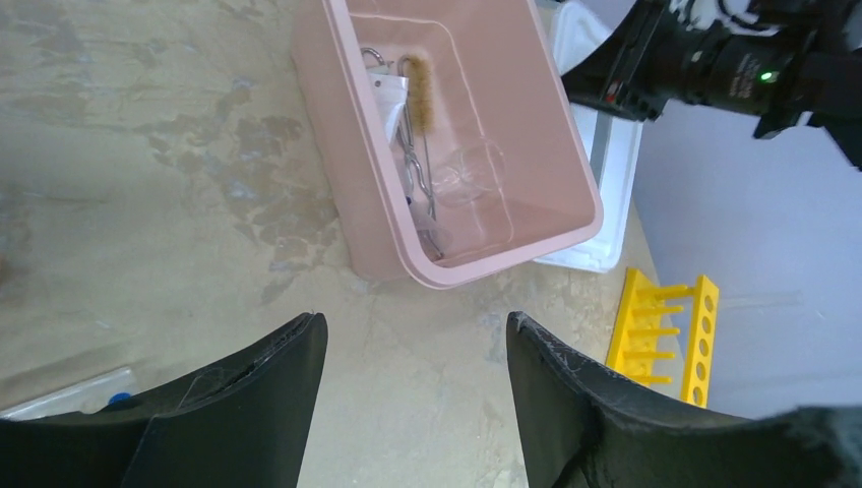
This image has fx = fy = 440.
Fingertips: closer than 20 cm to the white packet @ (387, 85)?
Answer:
No
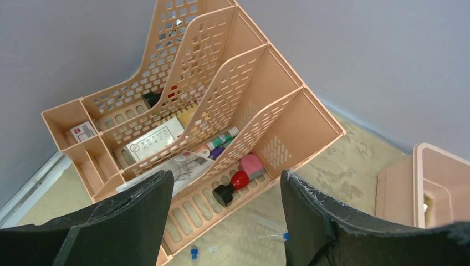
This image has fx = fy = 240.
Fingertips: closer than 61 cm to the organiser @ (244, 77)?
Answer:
Yes
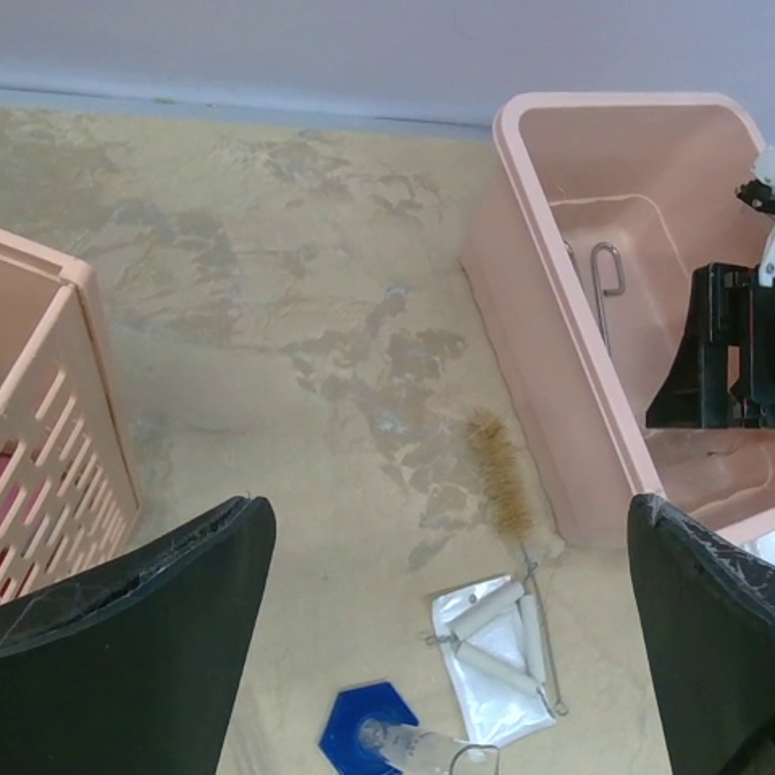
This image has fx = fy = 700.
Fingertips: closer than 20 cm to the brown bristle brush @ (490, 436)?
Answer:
No
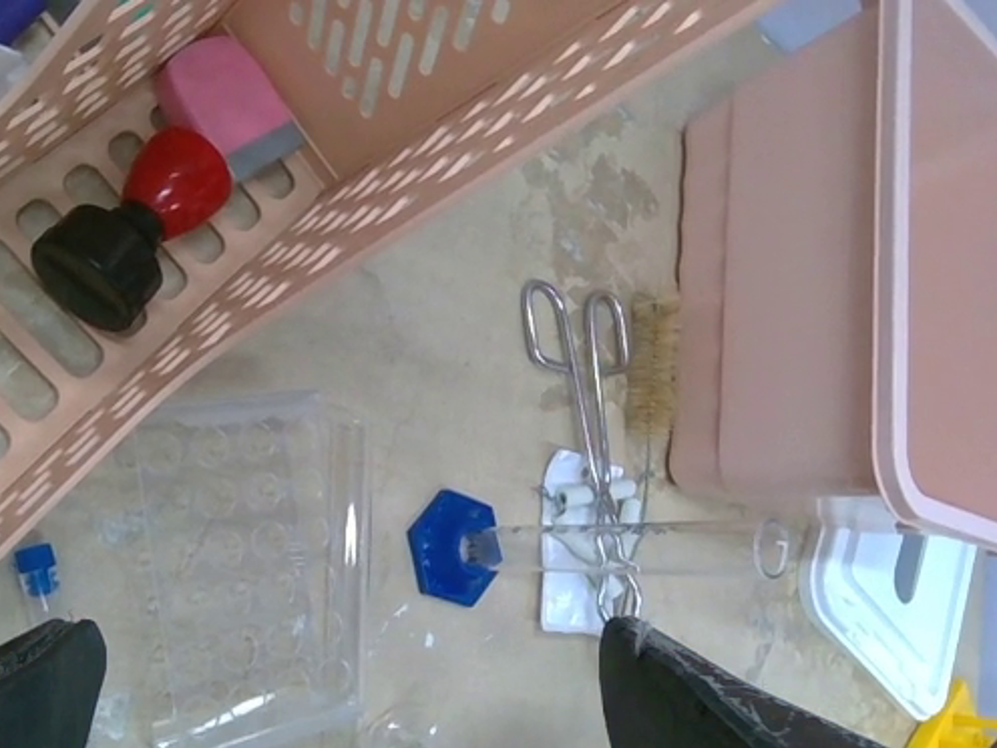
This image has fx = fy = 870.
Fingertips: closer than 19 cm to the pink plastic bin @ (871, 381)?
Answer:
No
